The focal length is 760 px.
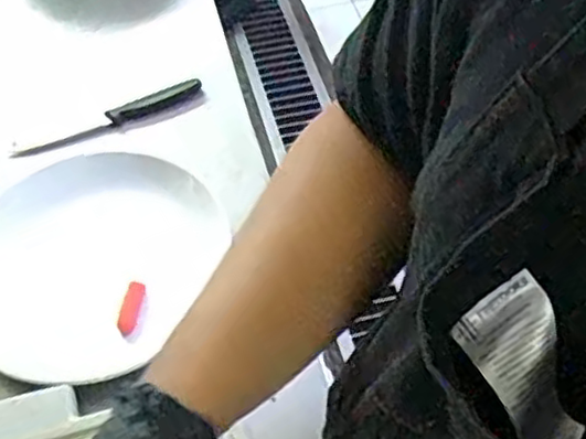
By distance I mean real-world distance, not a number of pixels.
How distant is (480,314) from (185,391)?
163 mm

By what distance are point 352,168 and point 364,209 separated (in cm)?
2.3

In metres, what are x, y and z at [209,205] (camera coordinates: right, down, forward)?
(-0.077, -0.013, 0.695)

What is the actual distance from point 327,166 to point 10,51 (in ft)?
2.016

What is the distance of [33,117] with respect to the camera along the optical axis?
2.770 feet

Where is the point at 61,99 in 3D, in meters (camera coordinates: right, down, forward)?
(-0.274, -0.142, 0.890)

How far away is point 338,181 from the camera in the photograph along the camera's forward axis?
0.392 meters

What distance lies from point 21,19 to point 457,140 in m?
0.702

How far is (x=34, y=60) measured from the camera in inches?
34.98

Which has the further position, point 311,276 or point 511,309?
point 311,276

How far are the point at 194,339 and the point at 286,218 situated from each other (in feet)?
0.251

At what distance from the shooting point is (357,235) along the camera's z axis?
38.5 cm

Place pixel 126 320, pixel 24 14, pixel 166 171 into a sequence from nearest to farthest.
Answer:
pixel 126 320 → pixel 166 171 → pixel 24 14

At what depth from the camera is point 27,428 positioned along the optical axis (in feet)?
1.791

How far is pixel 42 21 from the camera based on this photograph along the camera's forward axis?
903 millimetres

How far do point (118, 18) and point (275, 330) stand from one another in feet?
2.385

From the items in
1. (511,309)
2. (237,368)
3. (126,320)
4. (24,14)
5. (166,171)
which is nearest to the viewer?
(511,309)

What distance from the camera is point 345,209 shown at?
38.7 cm

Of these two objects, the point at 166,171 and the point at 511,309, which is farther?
the point at 166,171

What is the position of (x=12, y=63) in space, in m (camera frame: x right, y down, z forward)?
(-0.326, -0.182, 0.874)

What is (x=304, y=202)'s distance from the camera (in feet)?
1.277

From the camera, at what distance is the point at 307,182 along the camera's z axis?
1.294ft

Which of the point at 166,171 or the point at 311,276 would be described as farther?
the point at 166,171
